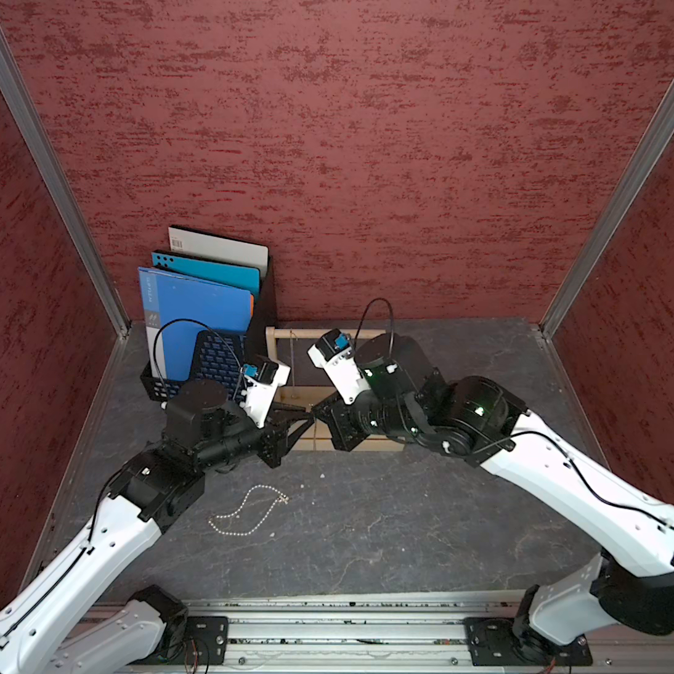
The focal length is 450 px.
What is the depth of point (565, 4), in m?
0.716
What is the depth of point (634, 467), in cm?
94.8
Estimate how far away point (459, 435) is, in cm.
43.7
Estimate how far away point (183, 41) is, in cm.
75.4
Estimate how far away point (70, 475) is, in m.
1.000
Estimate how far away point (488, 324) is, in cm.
123.3
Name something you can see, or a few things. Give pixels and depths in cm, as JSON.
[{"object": "white grey folder", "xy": [184, 242], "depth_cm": 101.3}, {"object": "pearl bead necklace", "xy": [284, 498], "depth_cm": 91.3}, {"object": "aluminium mounting rail", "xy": [622, 643], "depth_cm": 77.0}]
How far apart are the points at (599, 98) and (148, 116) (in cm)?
84.4
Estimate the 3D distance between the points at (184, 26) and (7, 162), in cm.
40.0
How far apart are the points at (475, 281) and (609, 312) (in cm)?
30.8
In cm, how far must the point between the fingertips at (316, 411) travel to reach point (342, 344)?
14.8
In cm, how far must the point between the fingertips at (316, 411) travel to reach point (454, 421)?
26.5
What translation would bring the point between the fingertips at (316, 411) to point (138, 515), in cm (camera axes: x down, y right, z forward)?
9.4, -19.0, -18.5
